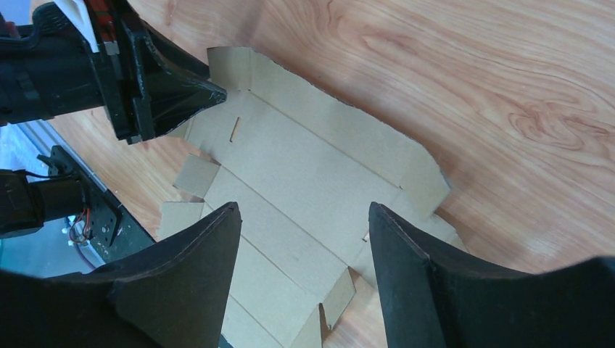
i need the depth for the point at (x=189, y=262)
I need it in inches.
Approximately 3.4 inches.
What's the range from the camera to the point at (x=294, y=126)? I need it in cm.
It's 29.7 centimetres away.
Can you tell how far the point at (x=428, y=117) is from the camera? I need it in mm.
Roughly 239 millimetres.
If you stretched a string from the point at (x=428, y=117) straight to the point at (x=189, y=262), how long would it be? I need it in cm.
~21.1 centimetres
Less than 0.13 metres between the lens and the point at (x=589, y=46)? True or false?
False
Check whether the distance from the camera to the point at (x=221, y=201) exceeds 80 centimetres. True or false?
False
